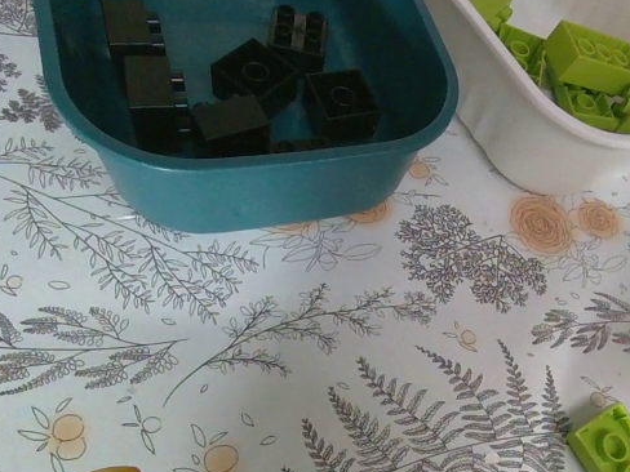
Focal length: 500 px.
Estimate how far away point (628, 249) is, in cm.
30.2
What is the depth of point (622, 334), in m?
0.27
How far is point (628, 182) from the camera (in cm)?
32.7
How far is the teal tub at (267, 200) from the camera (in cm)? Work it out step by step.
Actual size ≈ 14.9 cm
Opposite edges: (60, 113), (453, 113)
Size in the image = 453 - 60 = 393 px
Distance from the camera = focal length × actual size / size in the image = 500 × 14.9 / 393 = 19.0 cm
